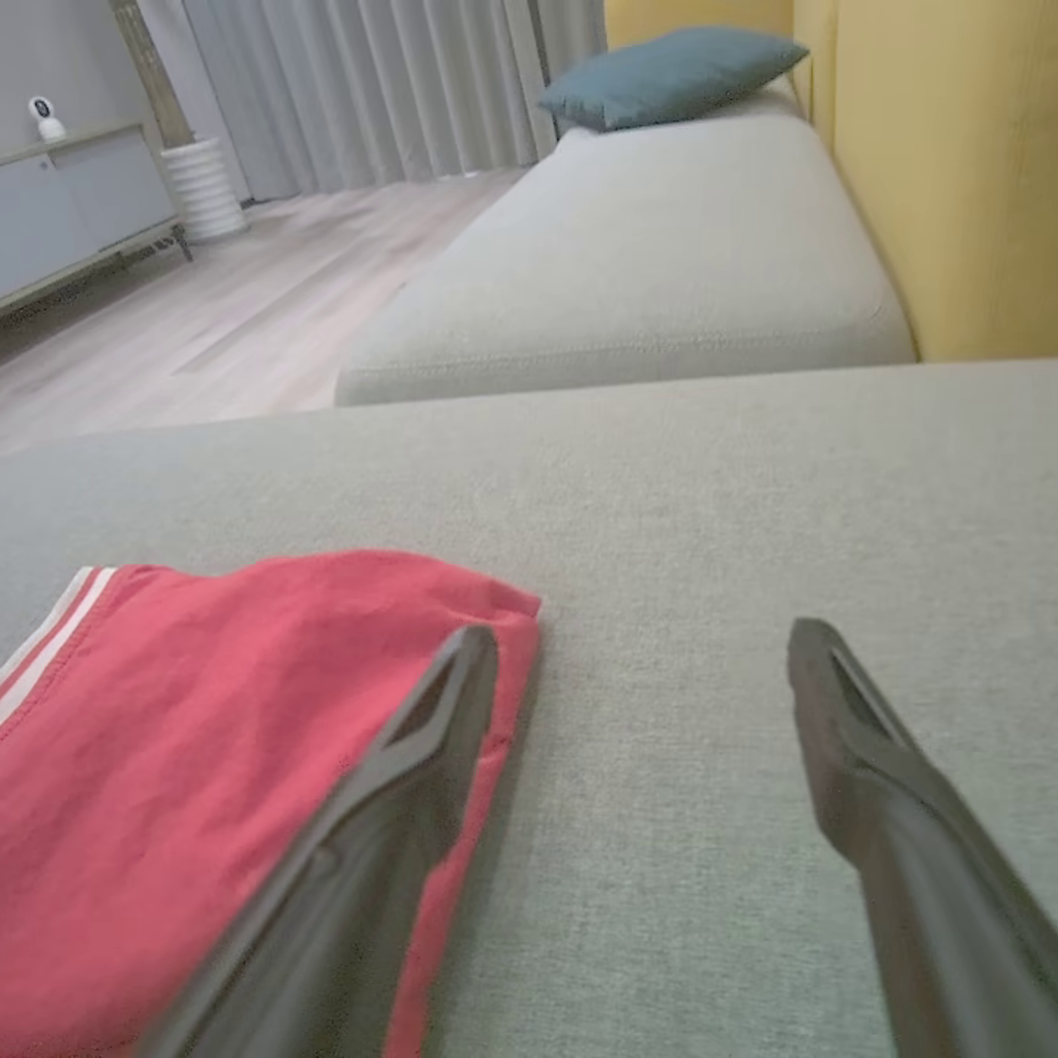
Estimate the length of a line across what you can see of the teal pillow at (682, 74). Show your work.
Real size ≈ 52.8 cm
Endpoints: (554, 115), (790, 41)
Apparent size = √((790 - 554)² + (115 - 41)²) = 247 px
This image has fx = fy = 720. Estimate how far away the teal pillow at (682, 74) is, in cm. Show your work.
Depth = focal length · real size / apparent size = 720 · 52.8 / 247 = 153.9 cm
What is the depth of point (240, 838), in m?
0.194
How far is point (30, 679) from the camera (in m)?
0.254
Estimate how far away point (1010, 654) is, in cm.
24.7
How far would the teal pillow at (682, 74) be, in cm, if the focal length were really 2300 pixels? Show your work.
Depth = focal length · real size / apparent size = 2300 · 52.8 / 247 = 491.7 cm
